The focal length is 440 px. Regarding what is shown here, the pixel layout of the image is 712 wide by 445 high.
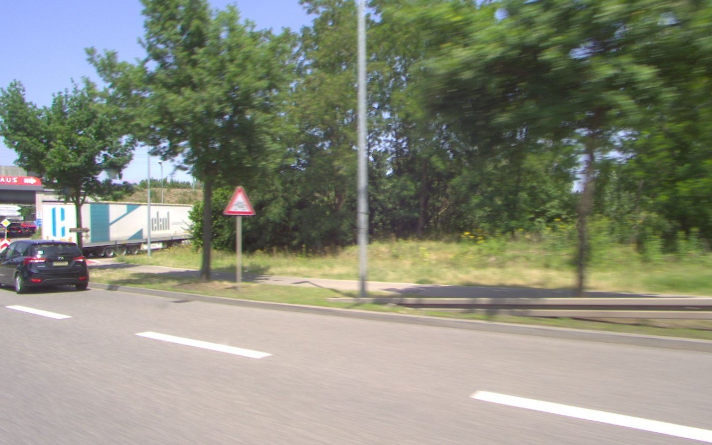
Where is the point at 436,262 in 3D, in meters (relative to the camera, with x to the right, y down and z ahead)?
(3.32, 1.58, 18.15)

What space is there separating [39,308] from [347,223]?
14366 mm

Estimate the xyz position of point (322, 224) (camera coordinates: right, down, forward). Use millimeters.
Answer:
(-1639, 107, 22753)

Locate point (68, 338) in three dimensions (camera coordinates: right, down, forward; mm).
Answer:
(-4608, 1803, 7411)

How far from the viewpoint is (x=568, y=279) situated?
1240cm

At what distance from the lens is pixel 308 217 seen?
916 inches

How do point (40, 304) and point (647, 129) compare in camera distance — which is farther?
point (40, 304)

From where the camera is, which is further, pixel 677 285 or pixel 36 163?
pixel 36 163

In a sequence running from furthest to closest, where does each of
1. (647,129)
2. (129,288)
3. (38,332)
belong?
(129,288)
(38,332)
(647,129)

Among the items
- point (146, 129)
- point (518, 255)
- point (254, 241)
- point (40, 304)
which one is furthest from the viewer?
point (254, 241)

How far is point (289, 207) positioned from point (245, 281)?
36.2ft

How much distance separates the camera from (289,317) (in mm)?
9179

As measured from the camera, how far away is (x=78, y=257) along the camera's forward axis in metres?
14.1

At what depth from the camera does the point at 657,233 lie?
48.9 ft

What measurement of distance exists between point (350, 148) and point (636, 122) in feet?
52.3

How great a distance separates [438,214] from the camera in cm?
3446

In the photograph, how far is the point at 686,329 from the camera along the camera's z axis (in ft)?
21.7

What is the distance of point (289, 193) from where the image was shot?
78.8ft

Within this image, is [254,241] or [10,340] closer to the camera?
[10,340]

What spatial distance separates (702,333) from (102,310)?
1151cm

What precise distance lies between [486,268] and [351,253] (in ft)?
26.8

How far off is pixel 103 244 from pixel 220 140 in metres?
24.7

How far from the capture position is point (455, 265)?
15.4 metres
